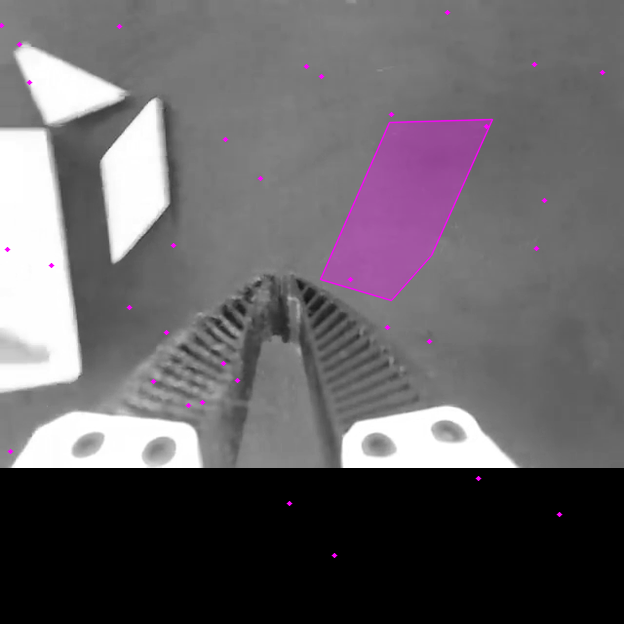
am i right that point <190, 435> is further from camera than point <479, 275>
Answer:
no
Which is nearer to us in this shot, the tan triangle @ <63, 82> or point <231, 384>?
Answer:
point <231, 384>
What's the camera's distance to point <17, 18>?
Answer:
around 20.1 cm
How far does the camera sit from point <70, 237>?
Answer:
around 21.3 cm
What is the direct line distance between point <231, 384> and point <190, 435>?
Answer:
around 1.6 cm
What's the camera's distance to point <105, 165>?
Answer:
around 20.0 cm
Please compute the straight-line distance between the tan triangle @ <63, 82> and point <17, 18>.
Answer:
around 3.8 cm
